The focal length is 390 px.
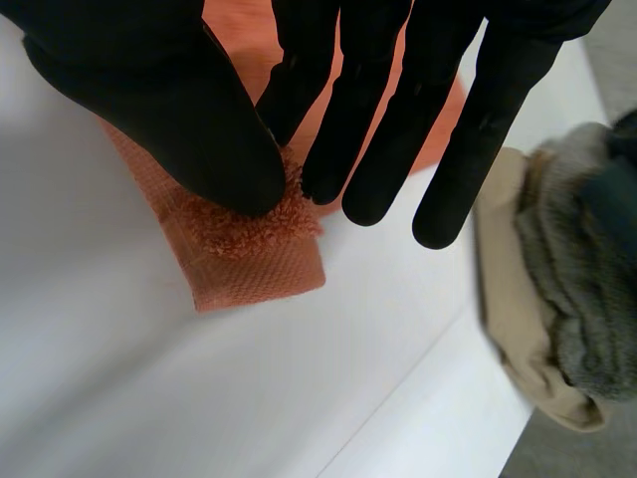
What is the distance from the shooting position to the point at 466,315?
30.2 centimetres

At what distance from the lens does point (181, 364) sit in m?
0.17

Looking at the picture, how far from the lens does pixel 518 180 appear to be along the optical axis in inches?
11.74

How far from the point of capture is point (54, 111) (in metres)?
0.15

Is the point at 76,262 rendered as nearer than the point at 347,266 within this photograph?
Yes

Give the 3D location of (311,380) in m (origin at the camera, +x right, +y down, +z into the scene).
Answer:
(-0.002, 0.079, 0.212)

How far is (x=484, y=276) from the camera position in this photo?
30.4 cm

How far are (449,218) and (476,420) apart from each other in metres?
0.23

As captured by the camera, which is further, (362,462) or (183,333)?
(362,462)

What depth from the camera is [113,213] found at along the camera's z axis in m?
0.16

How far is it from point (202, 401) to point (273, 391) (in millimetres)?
37

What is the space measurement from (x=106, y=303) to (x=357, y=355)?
0.14 m

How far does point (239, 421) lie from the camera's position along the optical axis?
0.610 feet

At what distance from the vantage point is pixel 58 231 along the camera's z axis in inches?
5.96

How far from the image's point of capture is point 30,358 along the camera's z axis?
0.463 ft

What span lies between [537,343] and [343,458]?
18.3 cm

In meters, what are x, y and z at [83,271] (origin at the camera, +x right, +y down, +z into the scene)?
(-0.092, 0.014, 0.155)

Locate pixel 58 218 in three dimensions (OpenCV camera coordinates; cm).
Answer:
(-10.0, -0.7, 15.2)

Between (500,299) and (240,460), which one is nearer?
(240,460)

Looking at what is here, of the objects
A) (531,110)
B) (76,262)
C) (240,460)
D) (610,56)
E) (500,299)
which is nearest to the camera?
(76,262)

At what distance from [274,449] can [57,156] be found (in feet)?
0.54

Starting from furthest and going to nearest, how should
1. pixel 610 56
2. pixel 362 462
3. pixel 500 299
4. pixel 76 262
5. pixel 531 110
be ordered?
pixel 610 56 > pixel 531 110 > pixel 500 299 > pixel 362 462 > pixel 76 262

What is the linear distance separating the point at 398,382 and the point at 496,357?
11.6 cm
